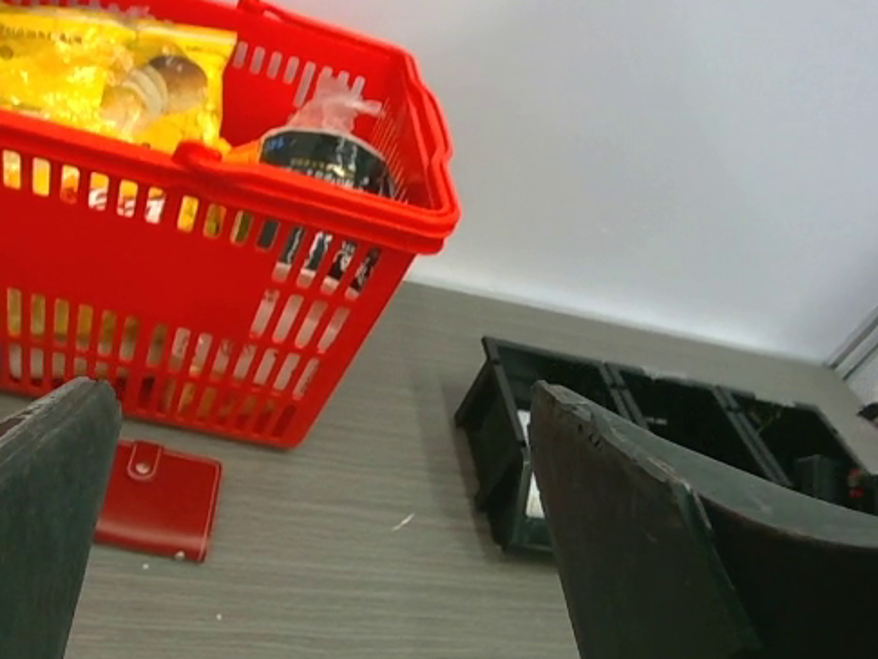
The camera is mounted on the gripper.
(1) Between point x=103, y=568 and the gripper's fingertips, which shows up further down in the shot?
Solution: point x=103, y=568
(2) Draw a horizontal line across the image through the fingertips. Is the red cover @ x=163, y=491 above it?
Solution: no
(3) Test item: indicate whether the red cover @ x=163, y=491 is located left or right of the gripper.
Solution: left
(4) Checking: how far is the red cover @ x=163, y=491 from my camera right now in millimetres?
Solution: about 463mm
